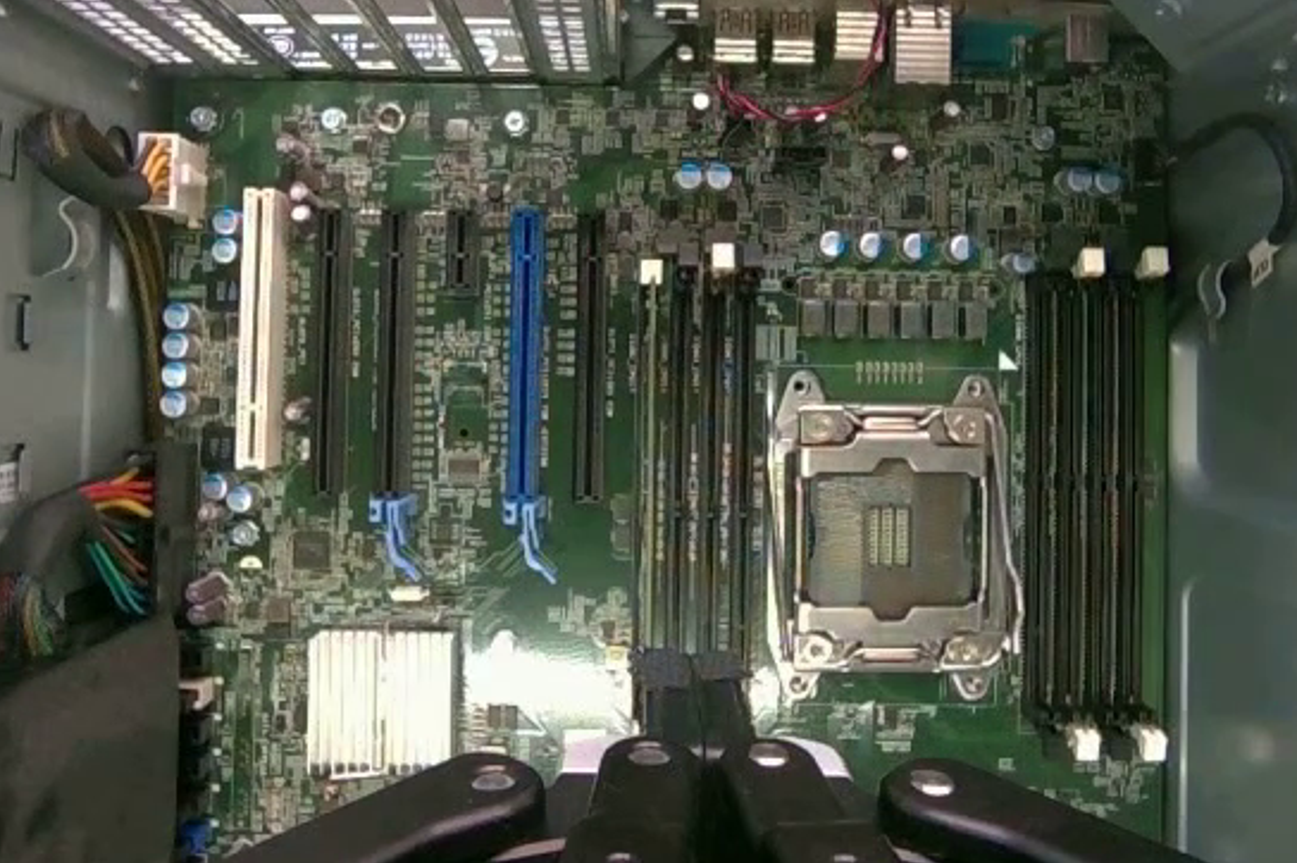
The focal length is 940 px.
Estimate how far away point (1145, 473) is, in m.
0.30
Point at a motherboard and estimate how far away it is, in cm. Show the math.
Pixel: (668, 439)
Edges: (201, 454), (1165, 437)
Apparent size = √((1165 - 201)² + (454 - 437)²) = 964 px
Real size ≈ 30.9 cm
Distance = focal length · real size / apparent size = 940 · 30.9 / 964 = 30.1 cm
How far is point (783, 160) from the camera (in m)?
0.30
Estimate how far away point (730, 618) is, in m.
0.30
